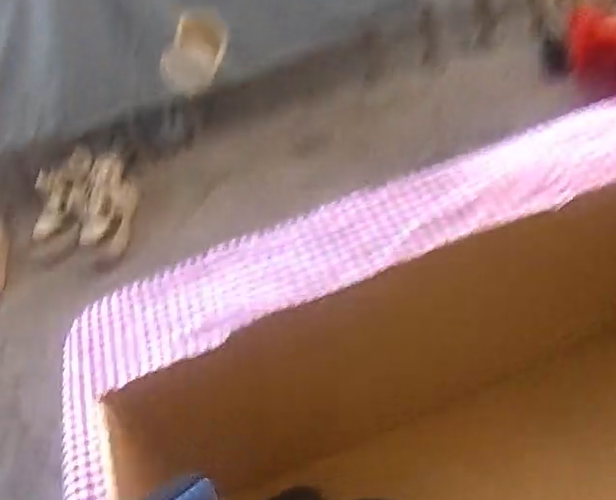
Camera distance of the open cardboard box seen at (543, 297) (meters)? I'd say 0.35 m.
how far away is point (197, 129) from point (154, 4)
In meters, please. The distance is about 0.33 m.
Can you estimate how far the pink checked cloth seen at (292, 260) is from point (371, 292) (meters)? That's roughly 0.19 m.
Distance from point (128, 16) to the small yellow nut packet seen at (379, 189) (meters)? The camera can't see the small yellow nut packet from here.
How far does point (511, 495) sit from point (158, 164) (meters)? I get 1.37 m.
